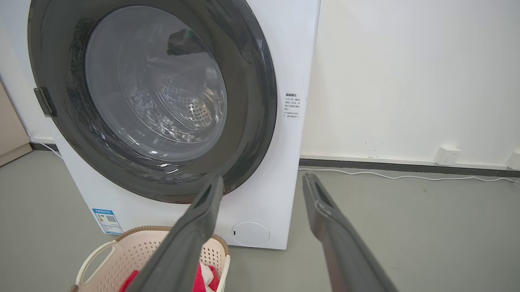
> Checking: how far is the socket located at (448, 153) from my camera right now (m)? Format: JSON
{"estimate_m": 0.891}
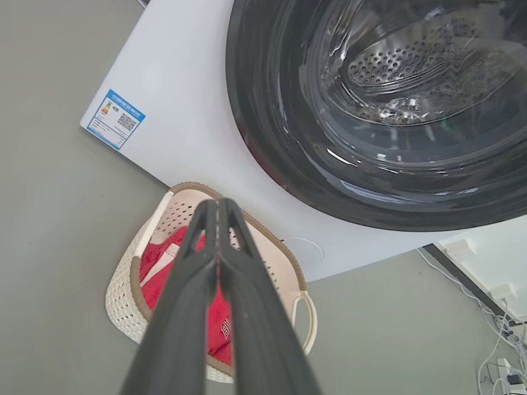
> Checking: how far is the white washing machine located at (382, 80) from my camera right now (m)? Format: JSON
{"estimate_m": 0.424}
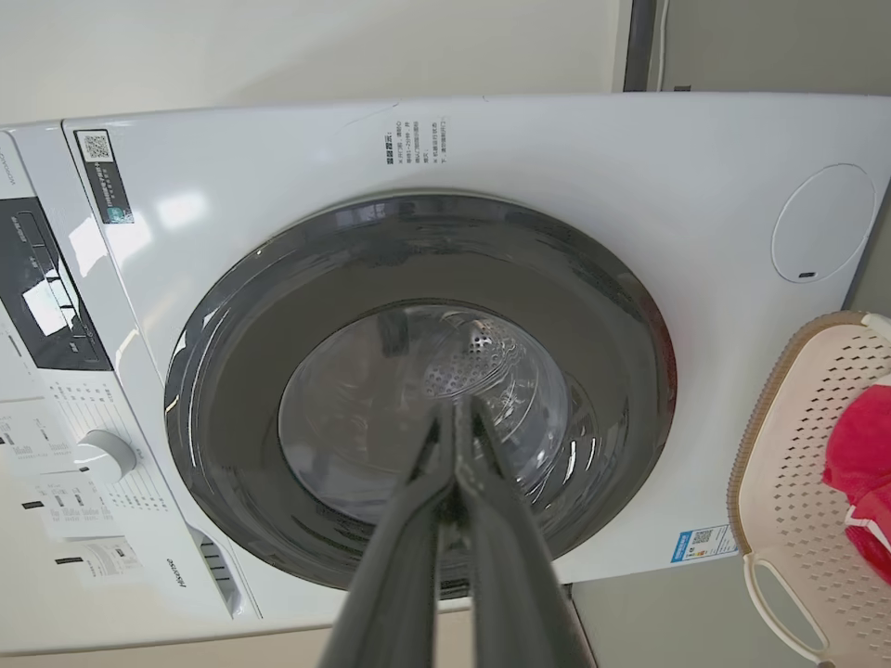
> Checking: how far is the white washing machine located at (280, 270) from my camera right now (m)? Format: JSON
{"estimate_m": 0.333}
